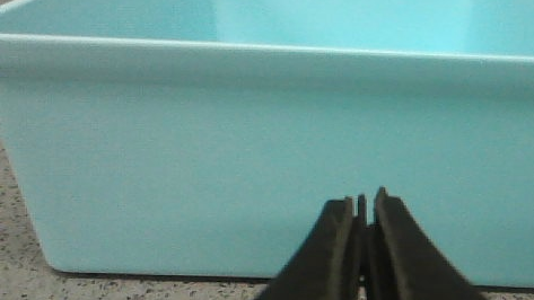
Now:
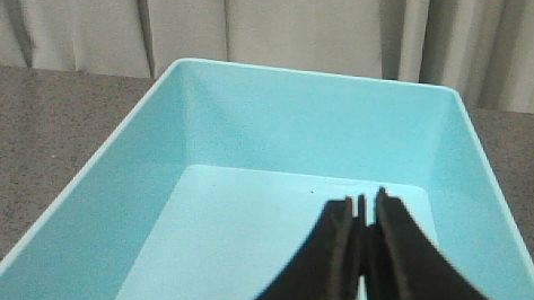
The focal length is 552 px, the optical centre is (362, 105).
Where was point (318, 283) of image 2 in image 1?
on the gripper
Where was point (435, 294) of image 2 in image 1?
on the gripper
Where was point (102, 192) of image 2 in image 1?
[132, 2]
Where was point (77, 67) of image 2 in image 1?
out of view
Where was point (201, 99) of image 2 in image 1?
out of view
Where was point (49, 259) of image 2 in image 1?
[82, 29]
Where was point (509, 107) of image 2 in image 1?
out of view
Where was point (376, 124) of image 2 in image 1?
out of view
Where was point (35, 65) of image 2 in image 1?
out of view
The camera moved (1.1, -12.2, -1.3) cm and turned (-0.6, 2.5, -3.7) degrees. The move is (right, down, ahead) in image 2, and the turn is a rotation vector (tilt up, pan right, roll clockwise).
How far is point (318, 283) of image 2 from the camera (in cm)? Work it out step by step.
Match in image 1: it moves with the camera, so can't triangulate
Depth by eye ≈ 8.2 cm
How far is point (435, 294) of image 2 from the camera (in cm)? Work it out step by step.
Match in image 1: it moves with the camera, so can't triangulate
Depth by eye ≈ 7.8 cm
